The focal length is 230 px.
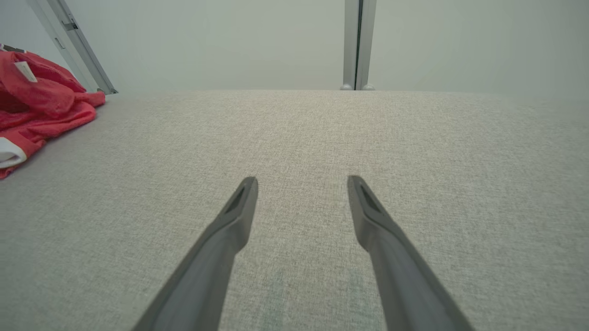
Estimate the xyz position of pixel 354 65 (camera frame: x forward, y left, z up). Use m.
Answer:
(0.670, -0.177, 0.295)

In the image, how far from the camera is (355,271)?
144mm

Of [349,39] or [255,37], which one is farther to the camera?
[255,37]

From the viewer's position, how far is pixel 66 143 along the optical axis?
1.032 feet

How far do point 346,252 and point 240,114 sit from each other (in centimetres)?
24.2

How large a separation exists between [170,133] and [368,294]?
0.291 meters

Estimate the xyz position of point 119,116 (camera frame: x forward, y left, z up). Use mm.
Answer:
(365, 288, 80)

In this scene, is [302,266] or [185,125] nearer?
[302,266]

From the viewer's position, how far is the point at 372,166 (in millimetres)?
211

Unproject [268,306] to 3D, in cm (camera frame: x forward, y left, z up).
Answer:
(13.5, 1.6, -8.5)

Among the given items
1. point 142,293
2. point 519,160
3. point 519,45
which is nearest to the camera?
point 142,293

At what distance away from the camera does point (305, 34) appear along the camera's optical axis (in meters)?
0.644

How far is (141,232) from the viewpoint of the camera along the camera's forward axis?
18.3 cm

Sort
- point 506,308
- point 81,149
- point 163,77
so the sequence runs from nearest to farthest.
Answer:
point 506,308 < point 81,149 < point 163,77

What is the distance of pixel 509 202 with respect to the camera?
0.169 meters

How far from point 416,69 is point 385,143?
0.529m

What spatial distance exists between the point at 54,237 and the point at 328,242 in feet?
0.786

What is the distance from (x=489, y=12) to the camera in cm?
51.2

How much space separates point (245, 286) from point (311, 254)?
0.047 m

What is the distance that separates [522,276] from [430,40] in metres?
0.635

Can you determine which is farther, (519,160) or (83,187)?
(83,187)

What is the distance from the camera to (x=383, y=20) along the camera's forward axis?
578 millimetres

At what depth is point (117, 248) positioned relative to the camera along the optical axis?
175 mm
